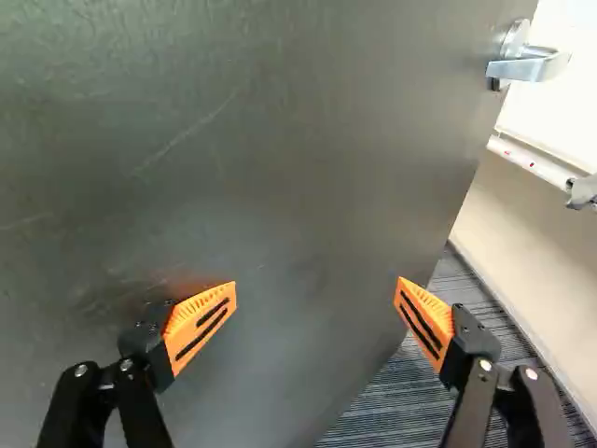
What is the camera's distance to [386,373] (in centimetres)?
89.6

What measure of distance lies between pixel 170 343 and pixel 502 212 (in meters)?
1.38

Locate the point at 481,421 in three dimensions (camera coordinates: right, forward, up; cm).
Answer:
(6.6, 8.0, -7.0)

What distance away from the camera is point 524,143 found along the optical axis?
0.79m

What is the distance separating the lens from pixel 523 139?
782 mm

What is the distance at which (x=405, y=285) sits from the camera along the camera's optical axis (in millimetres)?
165

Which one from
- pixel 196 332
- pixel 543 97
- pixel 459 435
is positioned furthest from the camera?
pixel 543 97

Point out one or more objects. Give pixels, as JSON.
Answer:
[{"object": "silver handle", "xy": [526, 64]}, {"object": "door", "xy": [280, 187]}]

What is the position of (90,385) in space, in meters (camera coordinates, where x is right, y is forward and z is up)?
(-0.092, 0.092, -0.065)

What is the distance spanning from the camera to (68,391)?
9.0 centimetres

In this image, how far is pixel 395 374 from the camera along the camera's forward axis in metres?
0.89

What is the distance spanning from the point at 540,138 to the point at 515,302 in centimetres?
70.1

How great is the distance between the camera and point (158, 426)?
0.08 m

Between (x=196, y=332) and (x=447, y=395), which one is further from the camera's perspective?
(x=447, y=395)

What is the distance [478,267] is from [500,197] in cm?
38.1

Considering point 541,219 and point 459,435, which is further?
point 541,219

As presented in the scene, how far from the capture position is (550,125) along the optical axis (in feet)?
2.27
